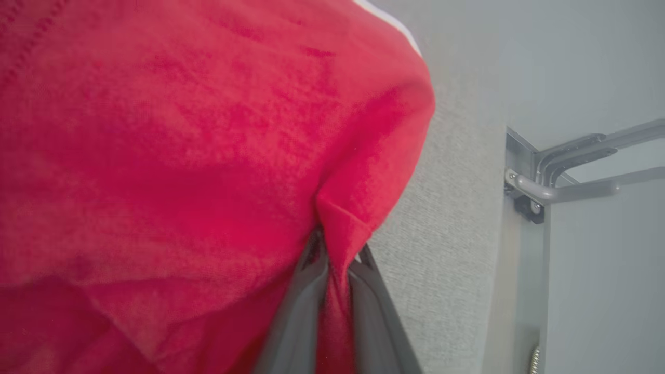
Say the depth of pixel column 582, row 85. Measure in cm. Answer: Close to 56.3 cm.
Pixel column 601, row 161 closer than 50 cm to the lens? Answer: No
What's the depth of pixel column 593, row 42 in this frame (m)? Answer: It's roughly 0.477 m from the lens.
